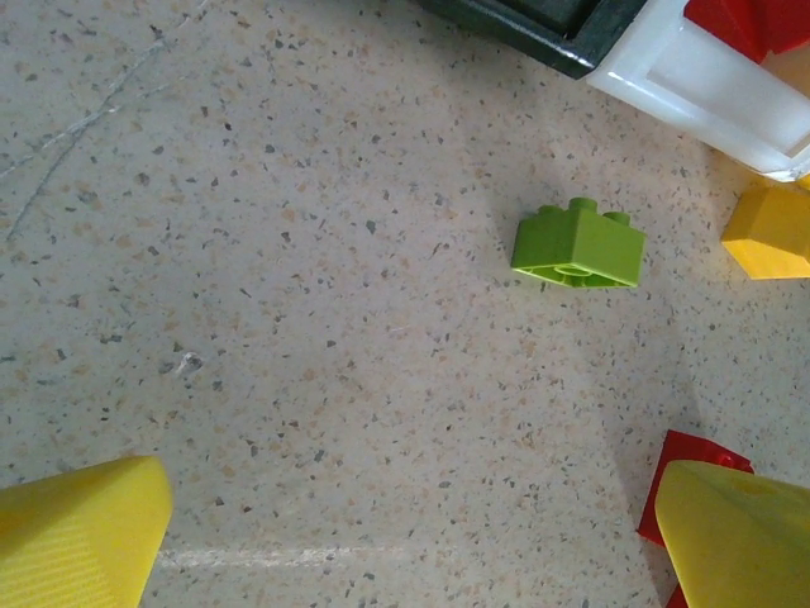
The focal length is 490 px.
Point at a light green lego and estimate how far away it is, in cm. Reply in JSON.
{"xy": [575, 247], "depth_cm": 15.6}
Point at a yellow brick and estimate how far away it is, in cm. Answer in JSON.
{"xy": [766, 234], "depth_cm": 22.2}
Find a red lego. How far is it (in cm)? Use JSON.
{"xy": [681, 446], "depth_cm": 21.2}
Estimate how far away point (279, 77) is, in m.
0.148
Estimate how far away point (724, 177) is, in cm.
23.6
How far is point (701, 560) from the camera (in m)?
0.080
